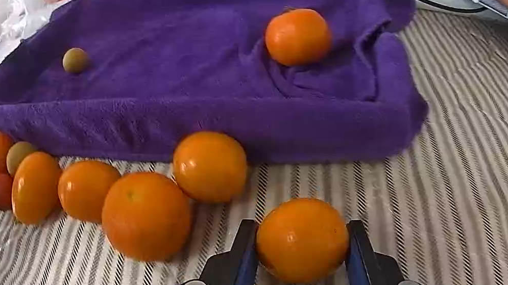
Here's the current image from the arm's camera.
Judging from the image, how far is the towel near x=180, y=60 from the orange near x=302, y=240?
Around 7.1 inches.
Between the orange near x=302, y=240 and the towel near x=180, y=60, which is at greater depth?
The towel lies farther out.
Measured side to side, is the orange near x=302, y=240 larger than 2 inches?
no
